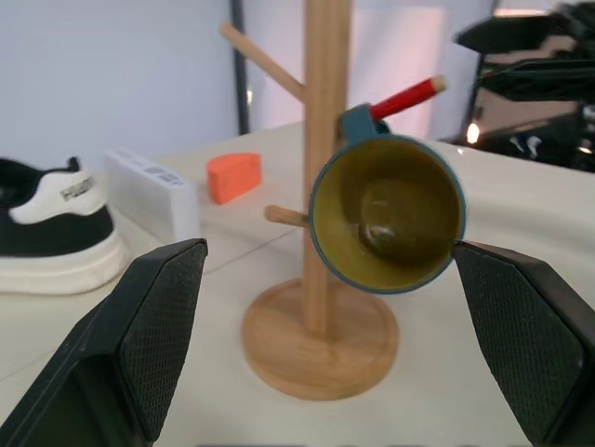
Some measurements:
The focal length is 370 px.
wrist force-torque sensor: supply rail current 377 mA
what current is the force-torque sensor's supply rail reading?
377 mA
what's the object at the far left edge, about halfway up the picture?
It's a black and white shoe.
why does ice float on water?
Ice is less dense than liquid water, so it floats.
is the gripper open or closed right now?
The gripper is open, with its two fingers spread apart.
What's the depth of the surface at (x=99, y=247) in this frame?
I'd say 33.8 cm.
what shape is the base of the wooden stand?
Round, like a flat disc
